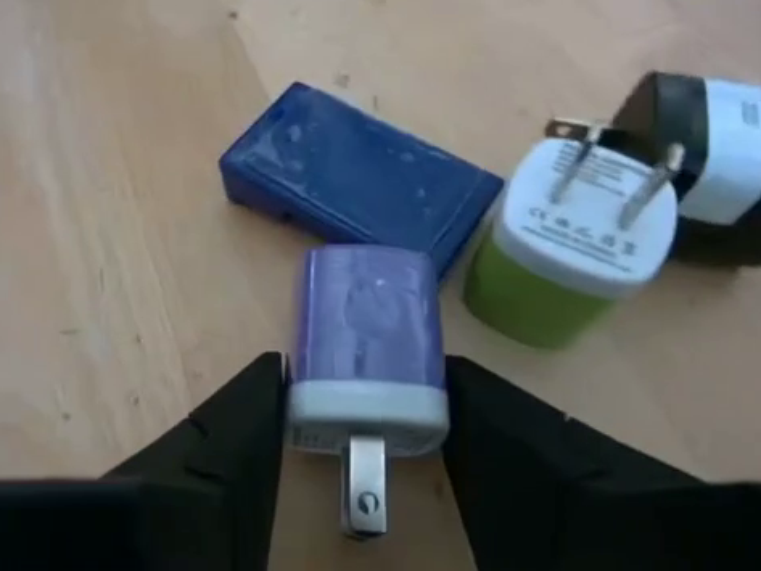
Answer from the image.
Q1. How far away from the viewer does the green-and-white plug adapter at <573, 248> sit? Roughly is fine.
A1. roughly 9 centimeters

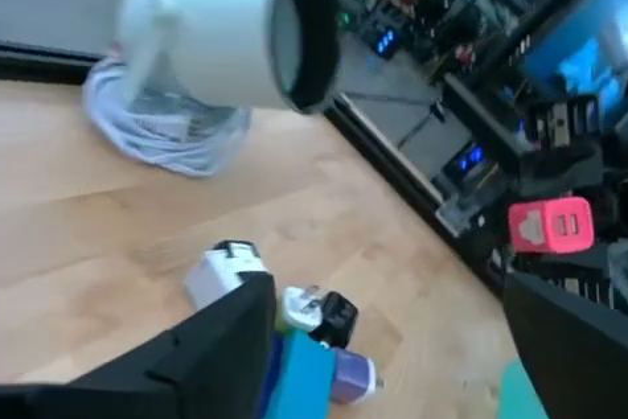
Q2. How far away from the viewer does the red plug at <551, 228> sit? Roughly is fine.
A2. roughly 26 centimeters

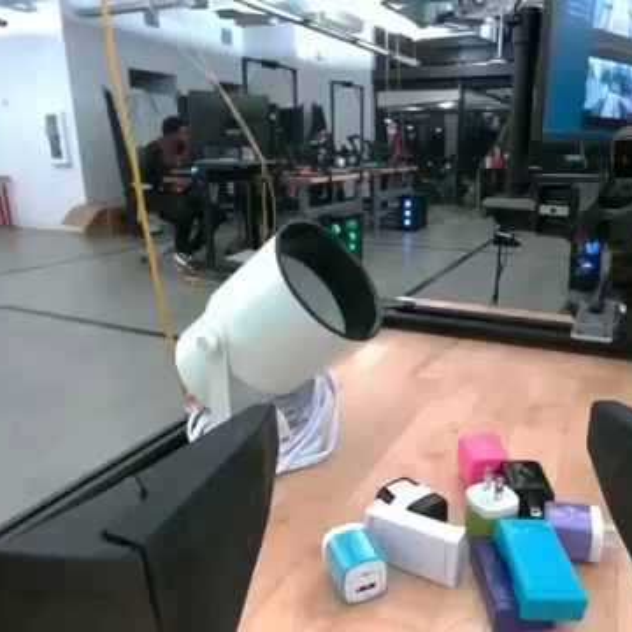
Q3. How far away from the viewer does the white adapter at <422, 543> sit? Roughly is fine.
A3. roughly 34 centimeters

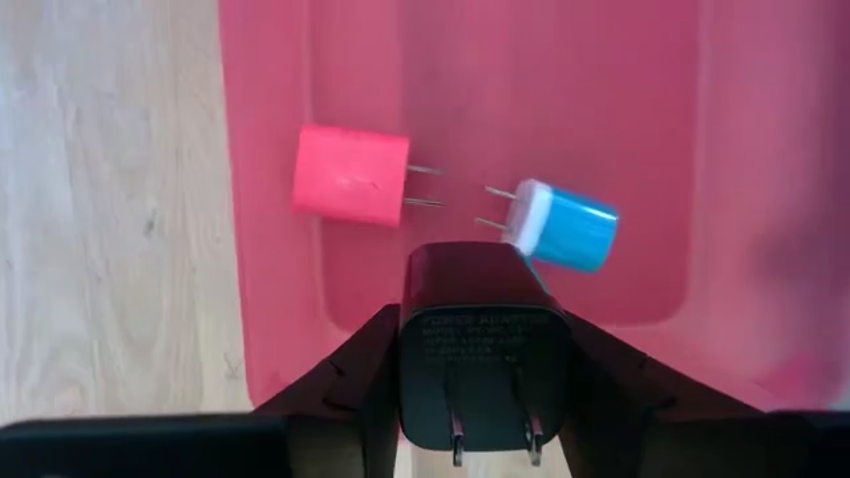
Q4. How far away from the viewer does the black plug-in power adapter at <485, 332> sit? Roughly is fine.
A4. roughly 8 centimeters

